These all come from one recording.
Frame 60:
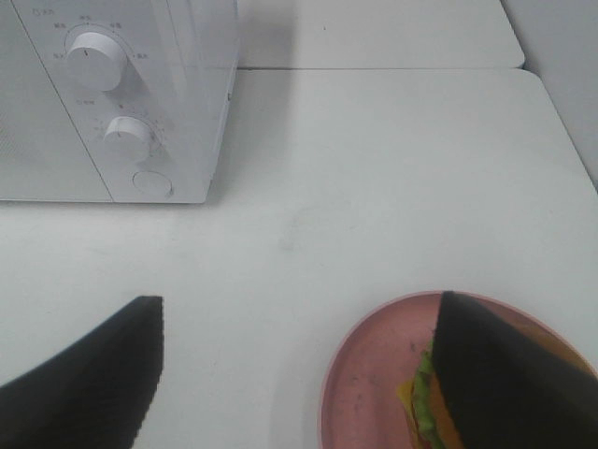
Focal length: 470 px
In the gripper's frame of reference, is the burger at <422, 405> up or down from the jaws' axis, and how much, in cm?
down 15.0 cm
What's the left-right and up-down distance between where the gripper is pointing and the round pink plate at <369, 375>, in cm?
right 5.9 cm and down 18.0 cm
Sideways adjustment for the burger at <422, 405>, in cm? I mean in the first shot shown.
right 8.1 cm
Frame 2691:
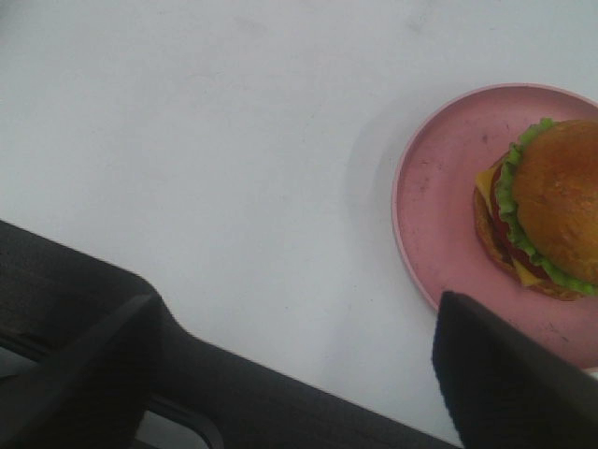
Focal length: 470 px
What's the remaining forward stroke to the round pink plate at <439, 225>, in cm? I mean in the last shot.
22.0 cm
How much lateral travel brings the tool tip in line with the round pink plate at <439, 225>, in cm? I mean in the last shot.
right 11.0 cm
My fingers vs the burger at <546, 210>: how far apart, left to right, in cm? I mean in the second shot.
right 14.7 cm
